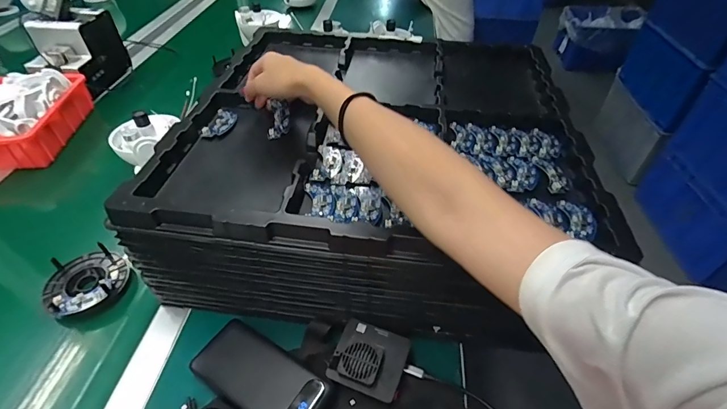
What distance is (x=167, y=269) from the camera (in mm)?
446

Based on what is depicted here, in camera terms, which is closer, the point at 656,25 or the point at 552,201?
the point at 552,201

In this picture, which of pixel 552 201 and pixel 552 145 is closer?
pixel 552 201

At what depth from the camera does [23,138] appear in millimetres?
671

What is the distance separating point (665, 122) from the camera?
149.3 cm

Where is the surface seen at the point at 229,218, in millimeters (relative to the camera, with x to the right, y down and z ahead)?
(-133, 14, 378)

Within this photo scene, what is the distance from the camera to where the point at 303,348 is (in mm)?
450

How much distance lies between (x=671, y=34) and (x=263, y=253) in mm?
1761

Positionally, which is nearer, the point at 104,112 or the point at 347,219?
the point at 347,219

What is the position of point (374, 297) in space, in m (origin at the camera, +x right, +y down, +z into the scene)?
(0.012, 0.104, 0.425)

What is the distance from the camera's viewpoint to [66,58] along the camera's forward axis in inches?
33.28

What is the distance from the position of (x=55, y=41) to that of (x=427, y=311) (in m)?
0.99

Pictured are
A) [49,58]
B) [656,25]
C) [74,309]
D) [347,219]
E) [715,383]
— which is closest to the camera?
[715,383]

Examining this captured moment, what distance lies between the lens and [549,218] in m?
0.41

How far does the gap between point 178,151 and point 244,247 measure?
0.17m

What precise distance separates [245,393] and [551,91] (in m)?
0.58

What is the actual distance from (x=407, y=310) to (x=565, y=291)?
0.776ft

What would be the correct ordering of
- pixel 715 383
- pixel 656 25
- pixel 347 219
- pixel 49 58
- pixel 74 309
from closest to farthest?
pixel 715 383 < pixel 347 219 < pixel 74 309 < pixel 49 58 < pixel 656 25

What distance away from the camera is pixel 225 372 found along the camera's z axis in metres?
0.42

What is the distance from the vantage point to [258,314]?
0.49m

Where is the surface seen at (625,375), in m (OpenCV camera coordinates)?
(0.136, 0.089, 0.198)

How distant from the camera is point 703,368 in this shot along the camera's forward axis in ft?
0.56

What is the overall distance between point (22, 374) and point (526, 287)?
112.4 centimetres
